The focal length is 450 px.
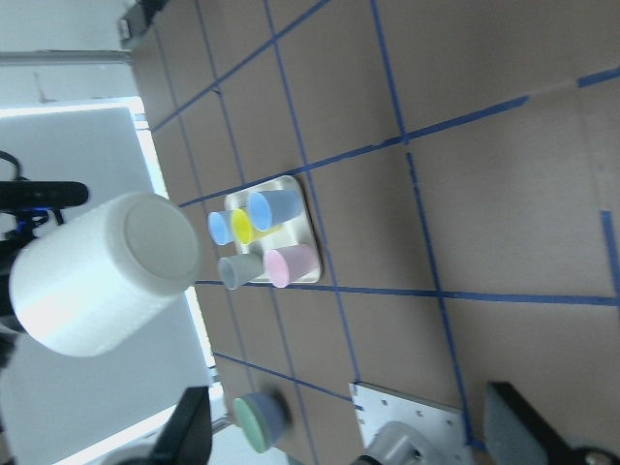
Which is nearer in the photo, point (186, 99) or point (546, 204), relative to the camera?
point (546, 204)

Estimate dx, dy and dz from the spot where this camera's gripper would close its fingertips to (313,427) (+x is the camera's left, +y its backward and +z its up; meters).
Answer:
(0.016, -0.908, -0.413)

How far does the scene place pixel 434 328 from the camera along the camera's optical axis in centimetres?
70.1

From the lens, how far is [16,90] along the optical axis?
1.461 meters

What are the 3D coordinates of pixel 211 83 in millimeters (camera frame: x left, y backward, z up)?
(239, -1029, 335)

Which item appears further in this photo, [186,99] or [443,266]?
[186,99]

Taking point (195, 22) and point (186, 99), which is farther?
point (186, 99)

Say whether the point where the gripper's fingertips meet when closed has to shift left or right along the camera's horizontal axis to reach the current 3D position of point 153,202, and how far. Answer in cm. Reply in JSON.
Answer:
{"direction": "left", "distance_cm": 12.1}

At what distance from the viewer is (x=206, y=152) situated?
1.135 m

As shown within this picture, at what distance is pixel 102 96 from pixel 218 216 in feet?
3.141

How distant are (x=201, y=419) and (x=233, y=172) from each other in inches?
37.61

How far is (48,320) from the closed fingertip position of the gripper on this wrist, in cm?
21.2

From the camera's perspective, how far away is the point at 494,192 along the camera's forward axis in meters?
0.567

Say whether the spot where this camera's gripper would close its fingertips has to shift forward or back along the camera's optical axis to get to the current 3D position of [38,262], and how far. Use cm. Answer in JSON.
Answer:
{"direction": "forward", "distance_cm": 12.7}

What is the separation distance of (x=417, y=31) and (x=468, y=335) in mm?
431

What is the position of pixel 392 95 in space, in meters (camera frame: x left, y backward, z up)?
(-0.112, -0.651, 0.195)

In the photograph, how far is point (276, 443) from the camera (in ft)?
3.700

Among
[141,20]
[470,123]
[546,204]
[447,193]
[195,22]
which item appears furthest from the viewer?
[141,20]

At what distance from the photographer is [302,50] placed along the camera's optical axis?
77.1 cm

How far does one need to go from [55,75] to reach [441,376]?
5.153ft

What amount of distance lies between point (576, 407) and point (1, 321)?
0.613 meters

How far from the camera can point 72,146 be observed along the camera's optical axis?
1.577m

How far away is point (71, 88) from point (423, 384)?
152.6cm

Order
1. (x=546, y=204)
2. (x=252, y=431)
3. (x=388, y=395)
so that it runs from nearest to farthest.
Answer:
(x=546, y=204), (x=388, y=395), (x=252, y=431)

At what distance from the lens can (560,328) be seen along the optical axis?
1.787 ft

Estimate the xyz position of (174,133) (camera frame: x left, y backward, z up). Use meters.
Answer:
(0.393, -1.249, 0.269)

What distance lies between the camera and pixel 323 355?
3.155ft
